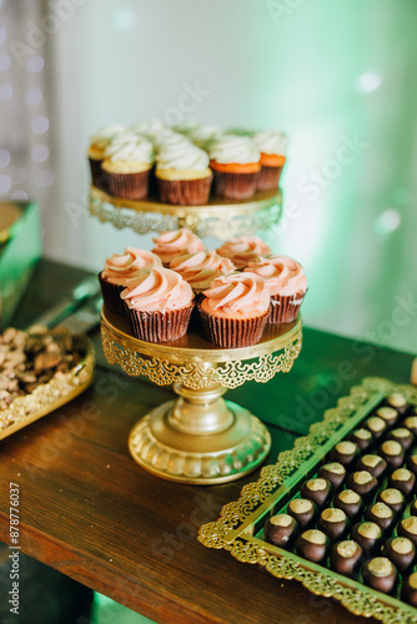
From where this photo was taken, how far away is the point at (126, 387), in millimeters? 1151 mm.
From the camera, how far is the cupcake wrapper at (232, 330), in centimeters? I'd estimate 89.5 cm.
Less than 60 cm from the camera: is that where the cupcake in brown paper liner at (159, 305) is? Nope.
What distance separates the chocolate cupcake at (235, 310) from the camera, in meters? Around 0.889 m.
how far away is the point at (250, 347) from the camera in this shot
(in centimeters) Roughly 90.8 cm from the viewpoint.
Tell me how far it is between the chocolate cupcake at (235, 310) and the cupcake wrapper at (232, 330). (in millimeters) My estimate is 20 mm.
